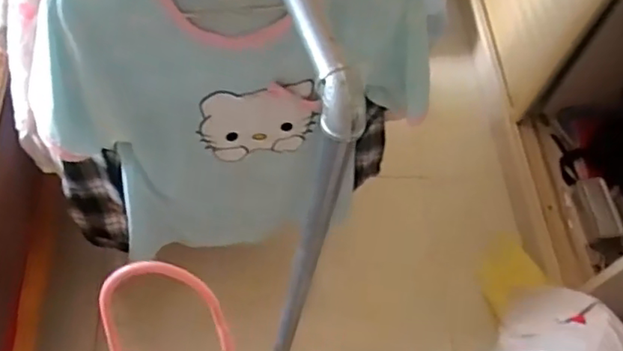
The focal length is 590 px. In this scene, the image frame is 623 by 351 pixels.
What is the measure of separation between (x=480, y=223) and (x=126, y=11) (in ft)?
3.590

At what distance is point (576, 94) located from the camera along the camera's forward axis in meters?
1.457

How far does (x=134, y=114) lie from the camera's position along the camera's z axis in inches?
30.16

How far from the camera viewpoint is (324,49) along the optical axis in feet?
1.360

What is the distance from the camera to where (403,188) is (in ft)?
5.120

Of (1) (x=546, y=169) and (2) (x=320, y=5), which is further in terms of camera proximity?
(1) (x=546, y=169)

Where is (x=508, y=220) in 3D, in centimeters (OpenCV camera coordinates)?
(47.2, 11.1, 146.4)

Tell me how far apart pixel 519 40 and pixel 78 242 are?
1.120 m

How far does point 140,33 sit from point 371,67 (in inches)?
11.38

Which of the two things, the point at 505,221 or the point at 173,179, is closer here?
the point at 173,179

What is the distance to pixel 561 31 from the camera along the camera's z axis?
4.387 ft

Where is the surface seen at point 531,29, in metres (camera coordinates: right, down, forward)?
(0.500, -0.331, 1.429)

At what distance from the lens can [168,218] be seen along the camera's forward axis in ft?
3.347

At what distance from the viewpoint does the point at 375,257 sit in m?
1.589

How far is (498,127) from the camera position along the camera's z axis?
4.998ft

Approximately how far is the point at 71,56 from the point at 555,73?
3.631 ft

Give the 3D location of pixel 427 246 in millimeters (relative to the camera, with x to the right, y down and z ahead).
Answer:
(299, 187, 1552)

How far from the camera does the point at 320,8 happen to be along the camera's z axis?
70.5 cm

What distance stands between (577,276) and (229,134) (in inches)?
34.41

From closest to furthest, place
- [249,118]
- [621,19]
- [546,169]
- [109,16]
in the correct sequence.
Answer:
[109,16] → [249,118] → [621,19] → [546,169]

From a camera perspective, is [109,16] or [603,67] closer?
[109,16]

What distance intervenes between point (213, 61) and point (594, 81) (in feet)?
3.351

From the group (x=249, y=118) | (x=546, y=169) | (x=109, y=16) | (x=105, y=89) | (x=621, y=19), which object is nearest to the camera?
(x=109, y=16)
